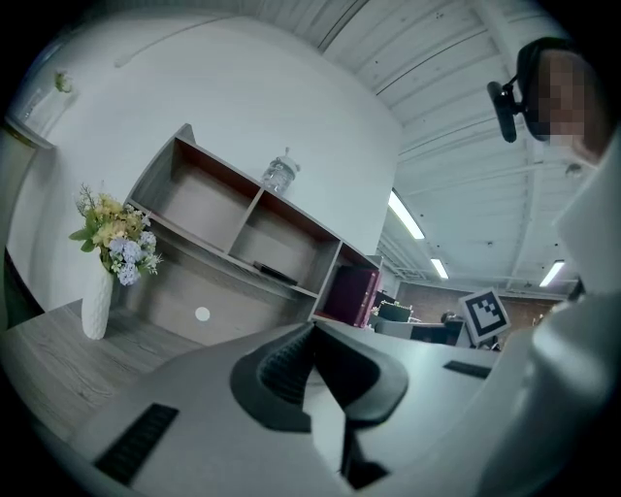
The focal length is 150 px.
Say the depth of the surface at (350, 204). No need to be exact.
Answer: That's 72 cm.
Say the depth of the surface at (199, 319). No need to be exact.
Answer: That's 40 cm.
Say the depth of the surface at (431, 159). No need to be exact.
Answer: That's 131 cm.
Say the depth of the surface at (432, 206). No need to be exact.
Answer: That's 193 cm.
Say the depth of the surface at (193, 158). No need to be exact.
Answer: That's 34 cm.
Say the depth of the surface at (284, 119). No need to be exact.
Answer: That's 54 cm.
